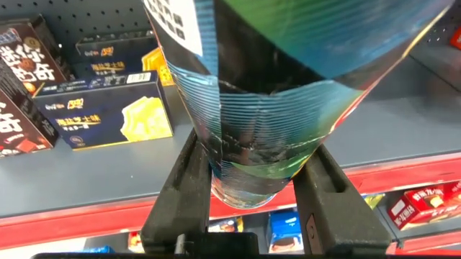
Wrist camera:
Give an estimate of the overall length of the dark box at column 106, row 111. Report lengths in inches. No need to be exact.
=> 6 inches
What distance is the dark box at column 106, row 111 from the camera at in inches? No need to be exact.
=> 13 inches
